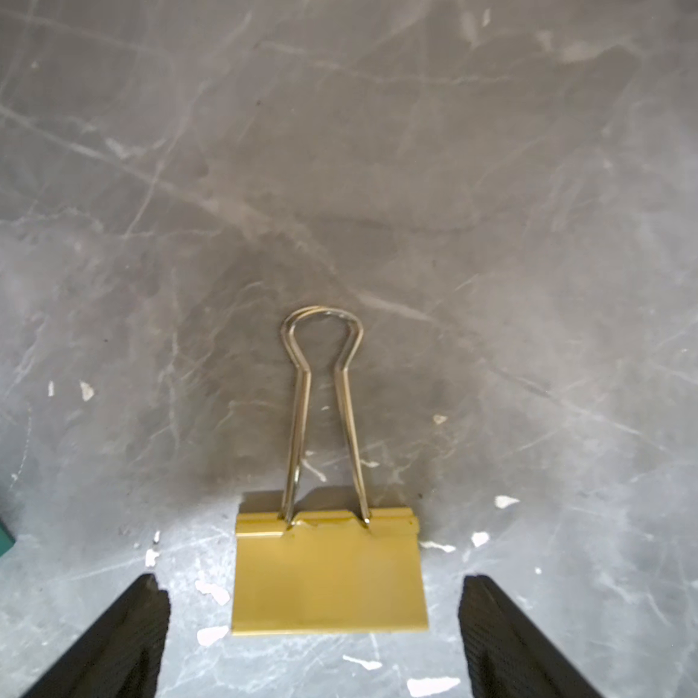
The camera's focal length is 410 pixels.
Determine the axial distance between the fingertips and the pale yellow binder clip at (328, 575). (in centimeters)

1.3

